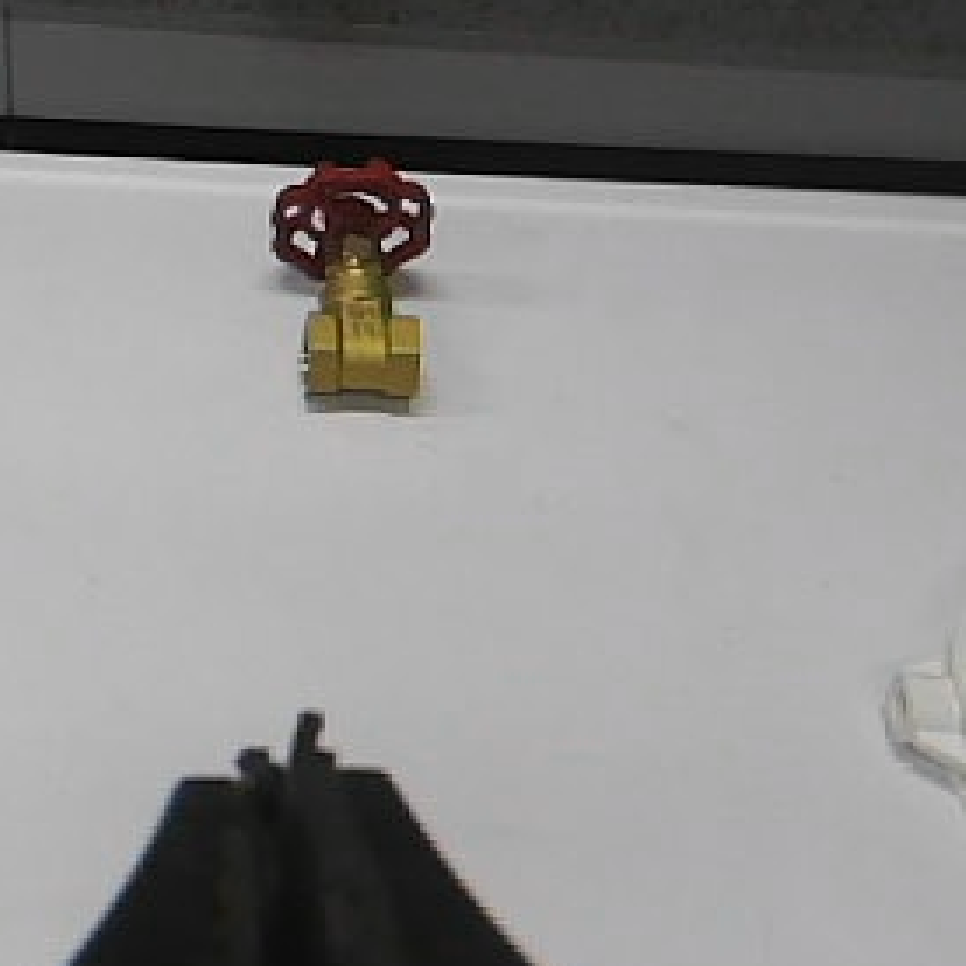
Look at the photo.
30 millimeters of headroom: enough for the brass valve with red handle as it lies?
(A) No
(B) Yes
A
